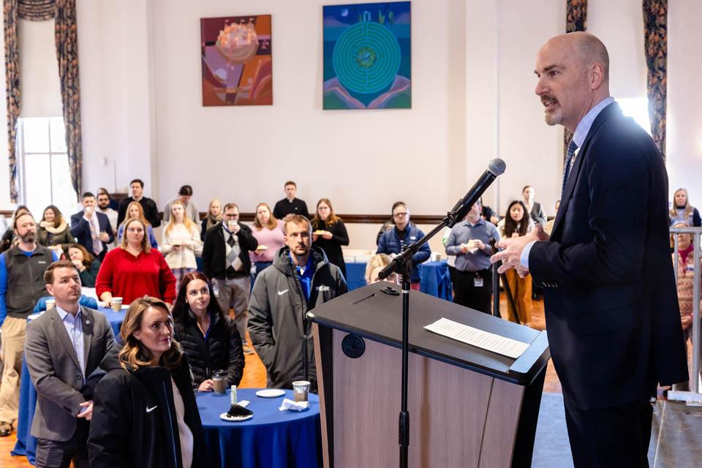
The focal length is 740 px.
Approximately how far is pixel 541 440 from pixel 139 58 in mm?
9871

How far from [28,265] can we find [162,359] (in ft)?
9.18

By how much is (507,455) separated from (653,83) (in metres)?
9.79

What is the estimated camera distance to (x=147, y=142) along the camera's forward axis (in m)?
12.1

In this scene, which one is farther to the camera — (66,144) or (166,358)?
(66,144)

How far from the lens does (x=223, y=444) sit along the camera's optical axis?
3340 millimetres

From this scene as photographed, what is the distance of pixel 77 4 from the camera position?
12.3 m

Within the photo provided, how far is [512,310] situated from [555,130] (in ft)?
13.6

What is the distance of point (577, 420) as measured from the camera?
1.71m

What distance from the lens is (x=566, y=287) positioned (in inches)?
67.0

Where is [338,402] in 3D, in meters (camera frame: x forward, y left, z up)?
(1.97, 0.03, -0.45)

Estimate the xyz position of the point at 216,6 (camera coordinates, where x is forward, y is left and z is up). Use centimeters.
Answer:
(1196, 216, 367)

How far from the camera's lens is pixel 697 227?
4312mm

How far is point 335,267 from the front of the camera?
172 inches

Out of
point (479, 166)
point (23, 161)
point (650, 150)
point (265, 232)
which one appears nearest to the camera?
point (650, 150)

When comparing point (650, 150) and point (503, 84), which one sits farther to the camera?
point (503, 84)

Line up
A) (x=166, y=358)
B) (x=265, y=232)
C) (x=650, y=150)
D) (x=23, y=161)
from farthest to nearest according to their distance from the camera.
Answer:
(x=23, y=161) → (x=265, y=232) → (x=166, y=358) → (x=650, y=150)

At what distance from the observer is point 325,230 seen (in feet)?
30.5

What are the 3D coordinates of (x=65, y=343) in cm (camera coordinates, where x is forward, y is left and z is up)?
(392, 151, -58)

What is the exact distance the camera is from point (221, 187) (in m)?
12.2

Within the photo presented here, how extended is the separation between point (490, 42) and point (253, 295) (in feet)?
25.4

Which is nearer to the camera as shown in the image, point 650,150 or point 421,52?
point 650,150

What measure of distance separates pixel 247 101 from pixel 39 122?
3.92 meters
